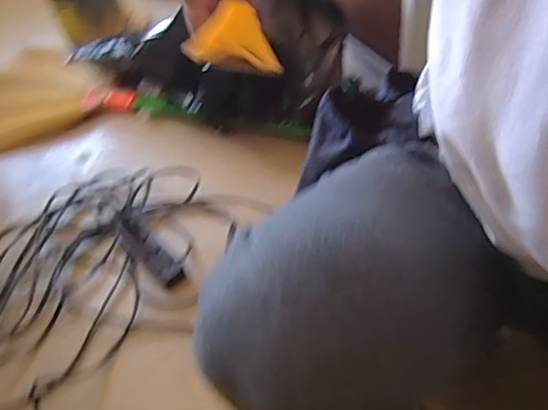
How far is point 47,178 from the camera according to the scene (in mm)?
887

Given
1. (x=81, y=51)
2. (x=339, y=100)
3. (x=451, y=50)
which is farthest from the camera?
(x=81, y=51)

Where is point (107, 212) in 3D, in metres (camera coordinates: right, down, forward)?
(-0.264, 0.012, 0.764)

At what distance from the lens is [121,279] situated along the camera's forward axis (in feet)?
2.264

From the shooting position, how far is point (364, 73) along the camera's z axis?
0.828 metres

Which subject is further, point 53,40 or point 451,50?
point 53,40

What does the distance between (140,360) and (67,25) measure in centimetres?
80.9

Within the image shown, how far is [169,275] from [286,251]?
45.3cm

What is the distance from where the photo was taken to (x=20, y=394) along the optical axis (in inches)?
23.10

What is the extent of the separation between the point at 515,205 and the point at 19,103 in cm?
101.0

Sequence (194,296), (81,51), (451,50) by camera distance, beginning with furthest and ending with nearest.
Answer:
(81,51) → (194,296) → (451,50)

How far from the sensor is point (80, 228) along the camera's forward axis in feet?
2.526

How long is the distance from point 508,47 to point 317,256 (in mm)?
135

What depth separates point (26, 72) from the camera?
1074 mm

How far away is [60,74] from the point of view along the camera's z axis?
3.403 feet

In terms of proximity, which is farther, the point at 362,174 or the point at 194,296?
the point at 194,296

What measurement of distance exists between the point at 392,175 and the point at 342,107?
5.35 inches

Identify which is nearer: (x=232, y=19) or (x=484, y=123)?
(x=484, y=123)

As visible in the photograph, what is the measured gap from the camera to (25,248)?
0.756 meters

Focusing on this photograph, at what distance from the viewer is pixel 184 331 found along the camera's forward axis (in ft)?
2.062

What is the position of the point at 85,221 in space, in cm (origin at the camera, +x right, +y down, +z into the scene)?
(-30.3, 2.7, 77.5)

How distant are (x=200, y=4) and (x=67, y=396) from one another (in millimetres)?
472

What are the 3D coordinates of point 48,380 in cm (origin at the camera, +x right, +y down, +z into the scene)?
(-27.1, 21.2, 58.4)
